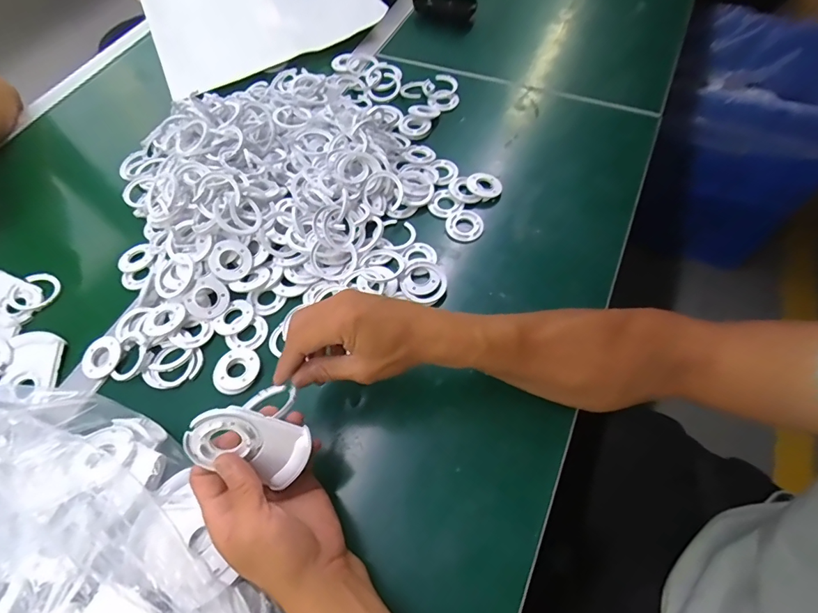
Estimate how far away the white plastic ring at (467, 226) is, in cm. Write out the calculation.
Opposite edges: (445, 226), (484, 226)
True size ~ 4.6 cm
Size in pixels = 484 - 445 = 39 px
Focal length ~ 410 px
Distance = focal length * true size / size in pixels = 410 * 4.6 / 39 = 48.4 cm
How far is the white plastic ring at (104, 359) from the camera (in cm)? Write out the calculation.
Opposite edges: (103, 336), (103, 379)
True size ~ 4.5 cm
Size in pixels = 379 - 336 = 43 px
Distance = focal length * true size / size in pixels = 410 * 4.5 / 43 = 42.9 cm
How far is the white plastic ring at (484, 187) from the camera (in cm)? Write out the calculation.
Opposite edges: (466, 186), (502, 186)
True size ~ 4.5 cm
Size in pixels = 502 - 466 = 36 px
Distance = focal length * true size / size in pixels = 410 * 4.5 / 36 = 51.2 cm
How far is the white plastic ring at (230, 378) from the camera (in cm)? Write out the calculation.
Opposite edges: (213, 371), (259, 371)
True size ~ 4.7 cm
Size in pixels = 259 - 213 = 46 px
Distance = focal length * true size / size in pixels = 410 * 4.7 / 46 = 41.9 cm
